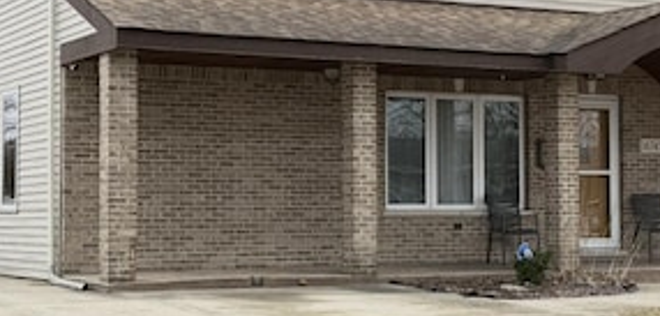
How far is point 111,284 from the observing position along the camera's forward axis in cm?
1520

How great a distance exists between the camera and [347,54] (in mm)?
16005

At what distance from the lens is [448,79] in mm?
19013

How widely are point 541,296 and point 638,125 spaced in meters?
5.51

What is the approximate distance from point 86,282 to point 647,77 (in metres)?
8.72

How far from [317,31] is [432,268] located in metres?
3.68

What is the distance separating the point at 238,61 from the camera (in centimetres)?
1752

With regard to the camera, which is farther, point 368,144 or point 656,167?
point 656,167

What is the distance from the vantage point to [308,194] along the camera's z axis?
18250 millimetres

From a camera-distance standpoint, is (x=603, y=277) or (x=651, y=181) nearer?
(x=603, y=277)

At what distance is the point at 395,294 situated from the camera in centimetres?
1549

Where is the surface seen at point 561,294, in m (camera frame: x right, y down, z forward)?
(2.48, 1.46, 15.62)

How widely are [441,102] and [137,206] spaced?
4485mm

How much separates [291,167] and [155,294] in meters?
3.55

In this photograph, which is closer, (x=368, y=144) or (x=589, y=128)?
(x=368, y=144)

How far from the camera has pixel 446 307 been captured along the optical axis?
14.3m

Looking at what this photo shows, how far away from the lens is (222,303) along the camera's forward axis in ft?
46.9

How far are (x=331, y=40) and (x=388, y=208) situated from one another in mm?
3558

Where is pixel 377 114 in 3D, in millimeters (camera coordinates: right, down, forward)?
(592, -549, 18269)

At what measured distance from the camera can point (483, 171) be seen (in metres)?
19.3

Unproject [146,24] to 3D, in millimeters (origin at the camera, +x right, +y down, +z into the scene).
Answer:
(-1863, -1362, 14912)
